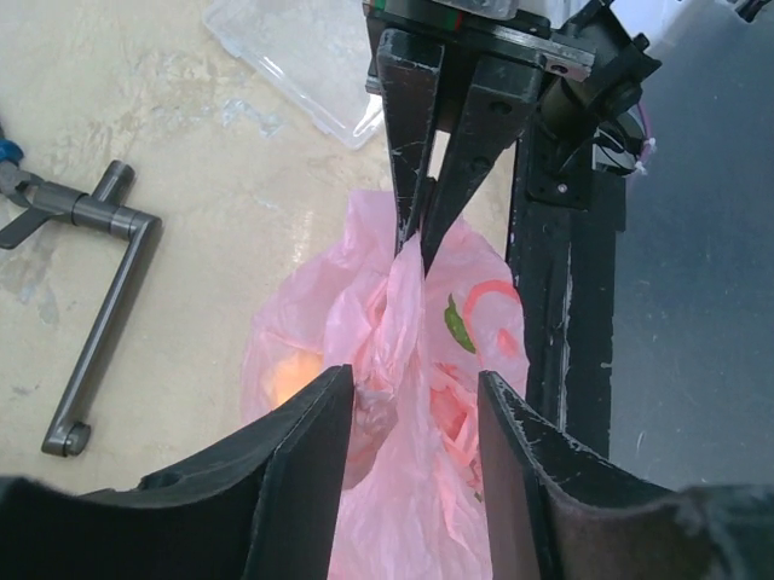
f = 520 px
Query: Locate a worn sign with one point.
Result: There isn't a worn sign in this view.
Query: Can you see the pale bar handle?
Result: No
